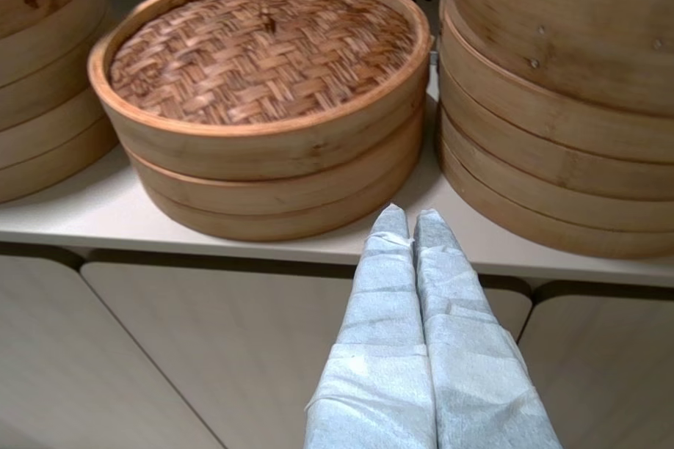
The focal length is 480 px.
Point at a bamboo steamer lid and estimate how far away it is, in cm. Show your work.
Position in the image: (258, 82)
Opposite edges: (90, 77), (426, 77)
Size in pixels = 426 − 90 = 336 px
Real size ≈ 25.6 cm
Distance = focal length × real size ÷ size in pixels = 480 × 25.6 ÷ 336 = 36.6 cm
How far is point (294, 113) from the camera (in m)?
0.336
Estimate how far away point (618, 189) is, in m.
0.321
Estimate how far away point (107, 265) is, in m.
0.439
